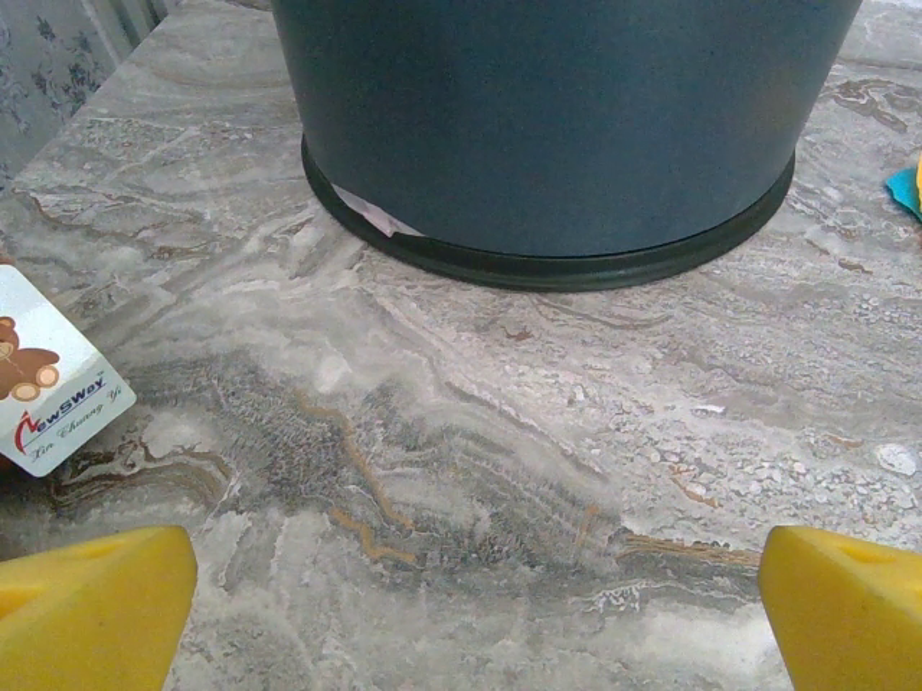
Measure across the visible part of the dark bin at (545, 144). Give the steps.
Real size ≈ 18.9 cm
Opposite edges: (304, 144), (794, 144)
Size in pixels = 794 - 304 = 490 px
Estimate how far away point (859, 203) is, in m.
0.237
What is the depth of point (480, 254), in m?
0.207
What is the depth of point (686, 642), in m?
0.139
